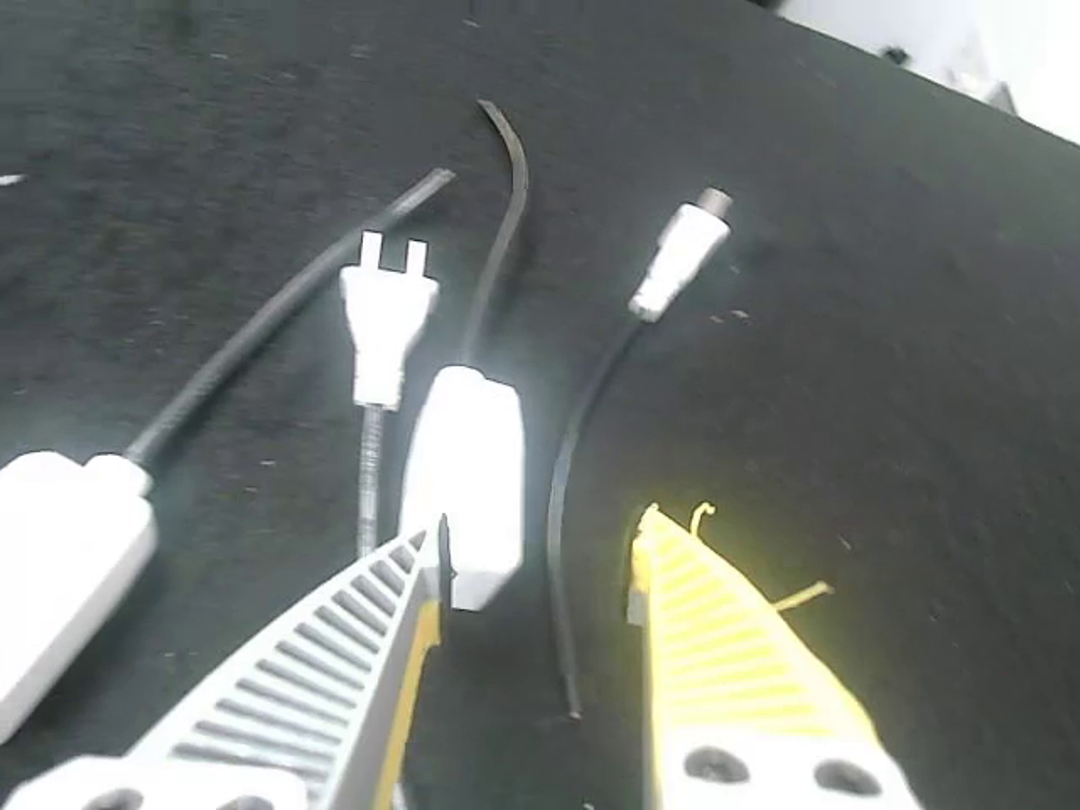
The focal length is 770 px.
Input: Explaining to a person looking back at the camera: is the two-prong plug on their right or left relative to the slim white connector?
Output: right
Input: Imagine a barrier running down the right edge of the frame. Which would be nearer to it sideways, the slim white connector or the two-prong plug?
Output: the slim white connector
